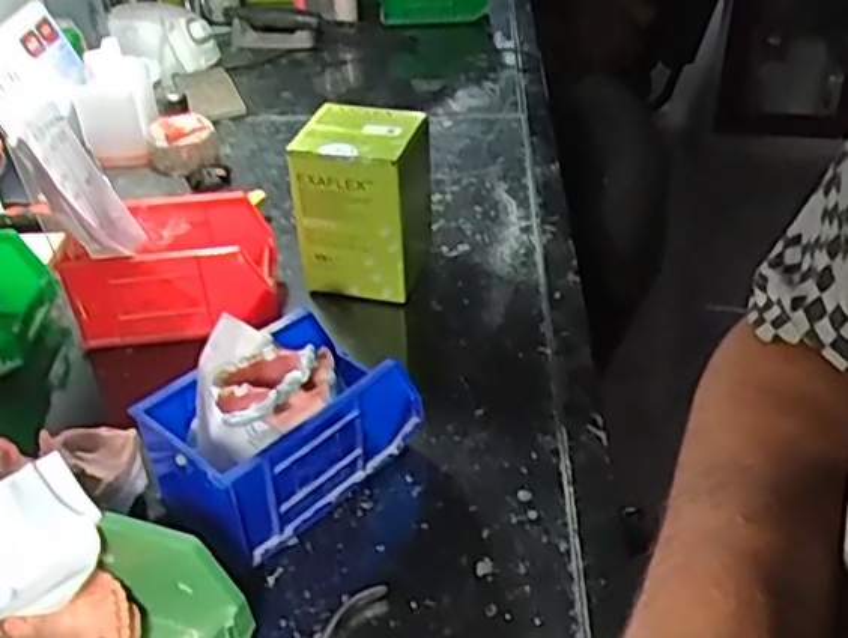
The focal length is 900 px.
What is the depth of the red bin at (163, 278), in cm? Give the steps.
Edges: (52, 267), (276, 241)
Real size: about 19.9 cm
Size in pixels = sqrt((276 - 52)^2 + (267 - 241)^2) = 226 px
Distance from the camera = focal length * real size / size in pixels = 900 * 19.9 / 226 = 79.2 cm
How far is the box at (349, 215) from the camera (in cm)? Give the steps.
Edges: (358, 105), (358, 298)
Real size: about 17.5 cm
Size in pixels = 298 - 105 = 193 px
Distance from the camera = focal length * real size / size in pixels = 900 * 17.5 / 193 = 81.6 cm
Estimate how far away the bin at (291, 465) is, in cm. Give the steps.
Edges: (178, 520), (391, 359)
Real size: about 18.6 cm
Size in pixels = sqrt((391 - 178)^2 + (520 - 359)^2) = 267 px
Distance from the camera = focal length * real size / size in pixels = 900 * 18.6 / 267 = 62.7 cm
